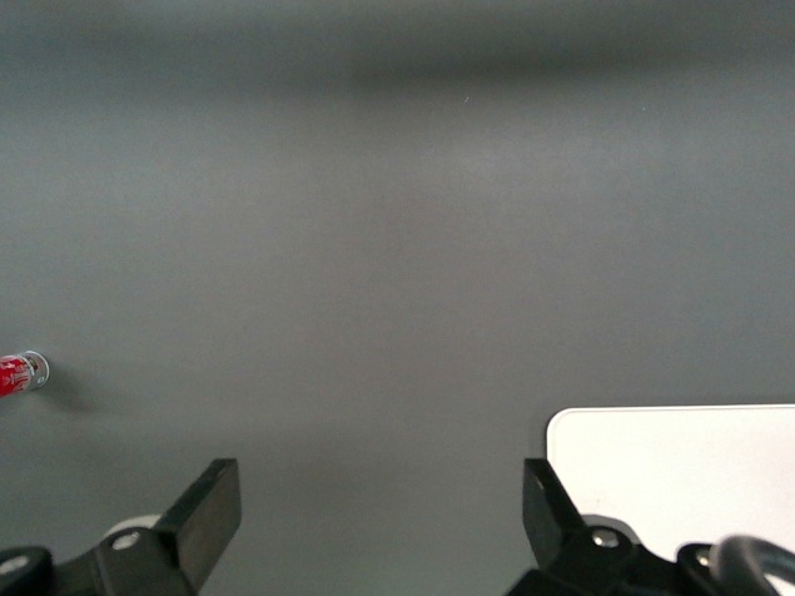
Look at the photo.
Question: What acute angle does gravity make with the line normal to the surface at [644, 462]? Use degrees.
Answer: 1

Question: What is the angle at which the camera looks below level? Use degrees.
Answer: 85

